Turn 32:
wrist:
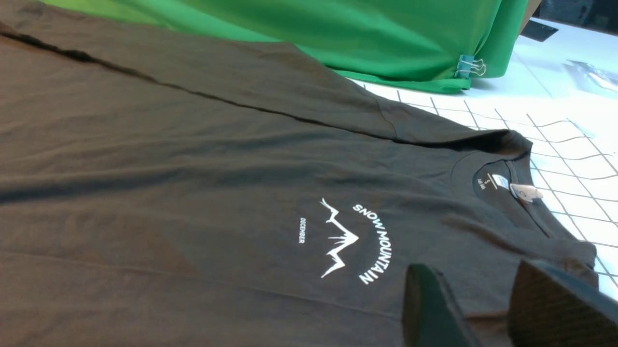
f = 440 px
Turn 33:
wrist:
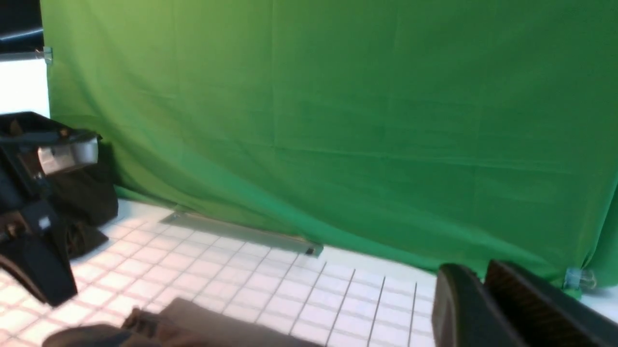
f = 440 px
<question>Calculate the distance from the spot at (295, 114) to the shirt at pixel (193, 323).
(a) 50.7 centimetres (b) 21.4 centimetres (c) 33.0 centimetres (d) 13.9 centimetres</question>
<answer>(c) 33.0 centimetres</answer>
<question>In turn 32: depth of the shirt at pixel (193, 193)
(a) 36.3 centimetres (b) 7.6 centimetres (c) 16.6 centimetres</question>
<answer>(a) 36.3 centimetres</answer>
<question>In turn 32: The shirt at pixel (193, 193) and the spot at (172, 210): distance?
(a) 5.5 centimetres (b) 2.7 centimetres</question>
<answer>(b) 2.7 centimetres</answer>
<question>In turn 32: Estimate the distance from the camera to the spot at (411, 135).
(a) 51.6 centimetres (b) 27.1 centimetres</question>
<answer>(a) 51.6 centimetres</answer>
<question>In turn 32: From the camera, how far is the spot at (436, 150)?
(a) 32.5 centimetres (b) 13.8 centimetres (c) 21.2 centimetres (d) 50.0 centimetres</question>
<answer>(d) 50.0 centimetres</answer>
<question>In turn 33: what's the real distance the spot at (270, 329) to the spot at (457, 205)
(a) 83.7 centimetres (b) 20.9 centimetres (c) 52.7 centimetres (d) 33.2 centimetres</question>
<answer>(d) 33.2 centimetres</answer>
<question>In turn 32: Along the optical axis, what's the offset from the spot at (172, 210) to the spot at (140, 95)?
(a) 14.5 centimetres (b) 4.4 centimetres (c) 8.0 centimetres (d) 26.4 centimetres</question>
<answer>(a) 14.5 centimetres</answer>
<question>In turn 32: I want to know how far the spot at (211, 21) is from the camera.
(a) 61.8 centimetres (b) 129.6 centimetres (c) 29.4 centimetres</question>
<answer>(a) 61.8 centimetres</answer>
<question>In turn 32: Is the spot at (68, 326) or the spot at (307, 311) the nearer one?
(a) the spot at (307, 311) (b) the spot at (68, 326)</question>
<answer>(b) the spot at (68, 326)</answer>
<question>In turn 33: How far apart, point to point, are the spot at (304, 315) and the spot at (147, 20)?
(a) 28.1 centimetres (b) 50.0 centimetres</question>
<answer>(b) 50.0 centimetres</answer>
